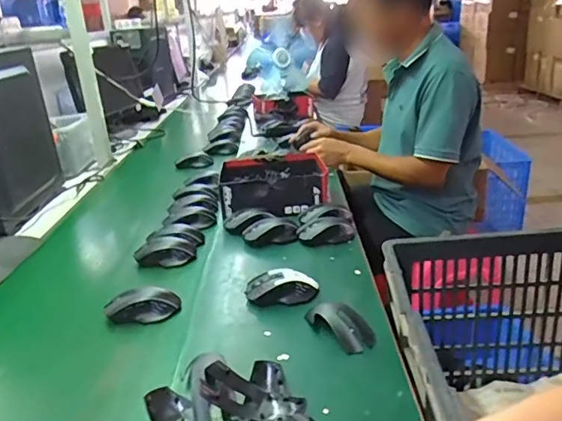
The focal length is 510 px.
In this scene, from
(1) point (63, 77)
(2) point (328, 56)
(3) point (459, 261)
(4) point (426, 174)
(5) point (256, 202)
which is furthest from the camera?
(2) point (328, 56)

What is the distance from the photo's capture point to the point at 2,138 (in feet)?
3.757

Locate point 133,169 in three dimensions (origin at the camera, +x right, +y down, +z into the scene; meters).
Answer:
(-0.528, -0.146, 1.816)

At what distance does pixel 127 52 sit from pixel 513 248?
6.136ft

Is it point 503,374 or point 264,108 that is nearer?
point 503,374

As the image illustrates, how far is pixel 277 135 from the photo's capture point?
71.59 inches

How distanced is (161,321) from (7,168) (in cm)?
62.6

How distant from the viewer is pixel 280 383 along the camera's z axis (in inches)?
24.30

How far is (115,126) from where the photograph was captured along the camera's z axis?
7.048 ft

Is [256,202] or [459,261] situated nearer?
[459,261]

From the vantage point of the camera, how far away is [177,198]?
4.234ft

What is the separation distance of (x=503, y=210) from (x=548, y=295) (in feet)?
6.459

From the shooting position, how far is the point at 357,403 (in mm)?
600

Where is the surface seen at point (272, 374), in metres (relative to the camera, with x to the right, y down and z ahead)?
(-0.010, 0.200, 0.618)

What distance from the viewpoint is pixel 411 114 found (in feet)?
4.544

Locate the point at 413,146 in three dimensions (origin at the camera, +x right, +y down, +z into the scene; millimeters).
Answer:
(366, -178, 1410)

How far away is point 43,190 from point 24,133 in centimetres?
15.8

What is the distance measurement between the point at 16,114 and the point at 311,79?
1.769m

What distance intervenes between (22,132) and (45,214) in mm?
212

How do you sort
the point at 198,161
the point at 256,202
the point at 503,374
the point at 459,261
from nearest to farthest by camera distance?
the point at 459,261 < the point at 503,374 < the point at 256,202 < the point at 198,161

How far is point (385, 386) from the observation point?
0.626 meters

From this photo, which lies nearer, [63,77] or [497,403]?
[497,403]

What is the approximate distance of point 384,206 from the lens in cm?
155.5
